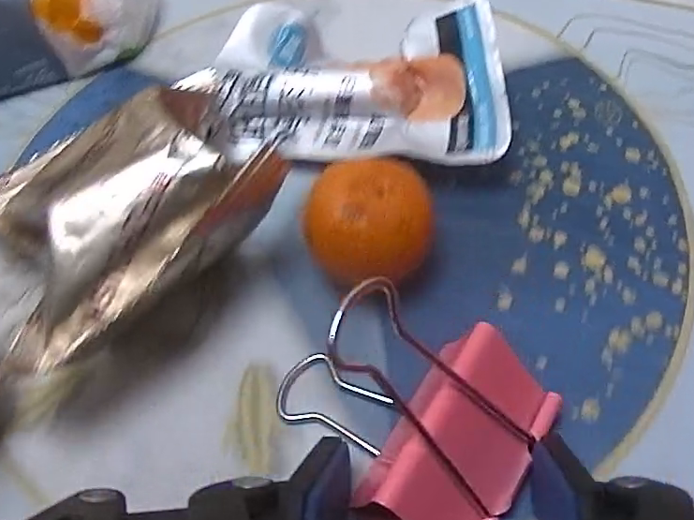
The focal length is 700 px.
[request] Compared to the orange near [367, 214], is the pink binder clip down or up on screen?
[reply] down
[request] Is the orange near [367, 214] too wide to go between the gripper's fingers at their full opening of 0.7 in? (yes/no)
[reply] yes
